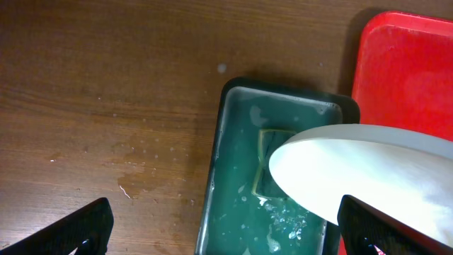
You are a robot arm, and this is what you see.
### How do I reposition the tool tip sideways and up or down so it's aimed at the dark green tray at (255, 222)?
[A] right by 41 mm / down by 197 mm
[B] left by 41 mm / down by 197 mm
[C] left by 41 mm / up by 197 mm
[D] right by 41 mm / up by 197 mm
[A]

### How far does the arm still need to advance before the fingertips are even with the dark green tray?
[A] 113 mm
[B] 167 mm
[B]

